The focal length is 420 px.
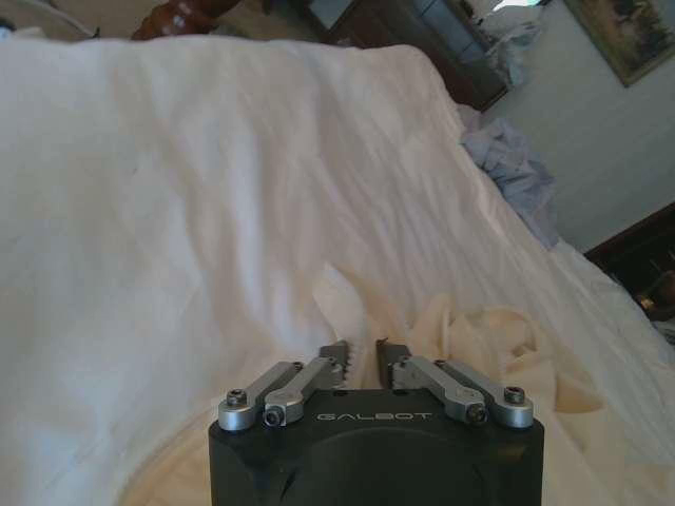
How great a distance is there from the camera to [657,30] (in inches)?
106.39

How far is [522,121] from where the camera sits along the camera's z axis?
10.246 feet

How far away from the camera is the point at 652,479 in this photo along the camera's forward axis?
0.55 m

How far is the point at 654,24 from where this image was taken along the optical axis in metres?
2.69

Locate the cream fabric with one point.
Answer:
[497, 347]
